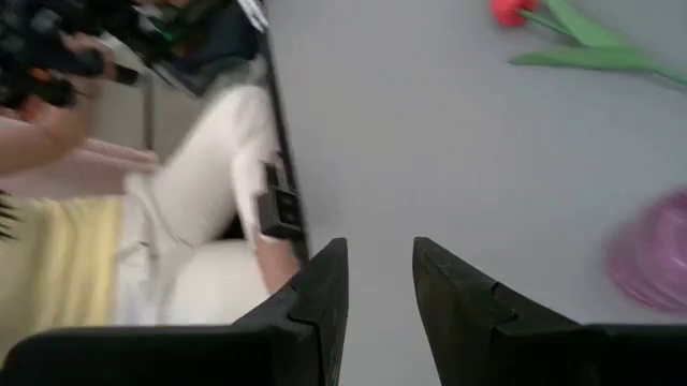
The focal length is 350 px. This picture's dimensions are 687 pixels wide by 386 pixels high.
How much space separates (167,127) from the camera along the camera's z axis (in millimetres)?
2028

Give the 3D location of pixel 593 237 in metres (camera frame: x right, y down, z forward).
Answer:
(0.175, 0.030, 0.245)

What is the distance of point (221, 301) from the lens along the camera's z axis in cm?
58.7

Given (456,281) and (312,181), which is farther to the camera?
(312,181)

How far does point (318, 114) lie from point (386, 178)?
0.125m

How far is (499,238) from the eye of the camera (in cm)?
27.6

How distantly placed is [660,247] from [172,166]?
68.9cm

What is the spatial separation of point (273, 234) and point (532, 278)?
0.226 meters

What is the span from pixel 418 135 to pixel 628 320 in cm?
21.2

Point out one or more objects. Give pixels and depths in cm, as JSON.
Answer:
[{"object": "person", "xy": [204, 214], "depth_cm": 66.2}]

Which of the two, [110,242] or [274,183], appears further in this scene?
[110,242]

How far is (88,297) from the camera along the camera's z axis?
565 mm

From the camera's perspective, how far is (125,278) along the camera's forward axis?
592 millimetres

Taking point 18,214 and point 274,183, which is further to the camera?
point 18,214

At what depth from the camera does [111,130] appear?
2.394m

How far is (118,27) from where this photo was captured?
0.566 metres

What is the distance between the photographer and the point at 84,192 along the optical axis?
1580 millimetres

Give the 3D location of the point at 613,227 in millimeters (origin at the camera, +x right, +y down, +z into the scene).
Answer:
(187, 23, 241)
